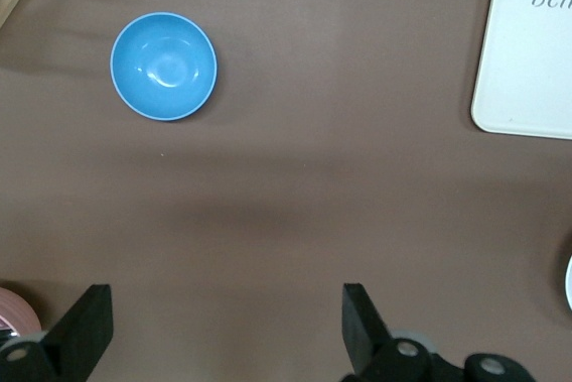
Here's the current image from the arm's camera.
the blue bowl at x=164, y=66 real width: 14 centimetres
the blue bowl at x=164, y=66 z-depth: 53 centimetres
